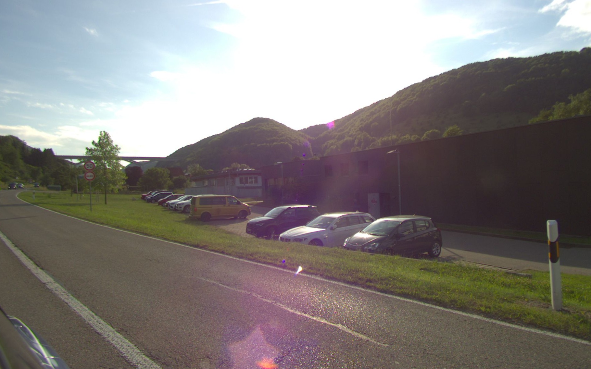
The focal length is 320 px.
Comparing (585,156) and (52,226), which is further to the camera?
(585,156)

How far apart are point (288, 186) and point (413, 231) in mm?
22963

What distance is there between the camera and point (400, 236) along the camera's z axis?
35.1ft

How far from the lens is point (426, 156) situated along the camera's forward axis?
22.8m

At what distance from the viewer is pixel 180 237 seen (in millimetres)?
9419

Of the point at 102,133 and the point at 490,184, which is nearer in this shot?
the point at 490,184

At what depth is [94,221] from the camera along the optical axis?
1435 cm

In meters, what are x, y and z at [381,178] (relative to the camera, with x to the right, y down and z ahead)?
(7.07, -0.50, 26.55)

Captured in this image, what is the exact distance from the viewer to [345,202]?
30683 millimetres

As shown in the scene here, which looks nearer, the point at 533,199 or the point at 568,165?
the point at 568,165

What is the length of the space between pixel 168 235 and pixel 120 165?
102 feet

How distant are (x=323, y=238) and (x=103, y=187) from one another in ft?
110

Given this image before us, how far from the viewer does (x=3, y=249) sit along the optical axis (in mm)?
7681

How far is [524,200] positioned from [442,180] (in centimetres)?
498

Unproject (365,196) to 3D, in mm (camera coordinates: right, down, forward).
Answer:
(6108, 976, 28217)

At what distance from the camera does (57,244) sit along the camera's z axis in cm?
833

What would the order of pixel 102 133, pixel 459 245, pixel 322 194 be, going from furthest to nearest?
pixel 102 133
pixel 322 194
pixel 459 245

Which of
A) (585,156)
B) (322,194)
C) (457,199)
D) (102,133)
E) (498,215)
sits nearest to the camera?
(585,156)

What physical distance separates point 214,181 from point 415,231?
2624 inches

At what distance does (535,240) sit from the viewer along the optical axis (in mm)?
14647

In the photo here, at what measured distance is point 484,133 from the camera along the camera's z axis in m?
19.3

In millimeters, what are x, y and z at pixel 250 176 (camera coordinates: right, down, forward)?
(-8820, -1519, 63705)

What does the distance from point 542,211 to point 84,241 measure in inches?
803
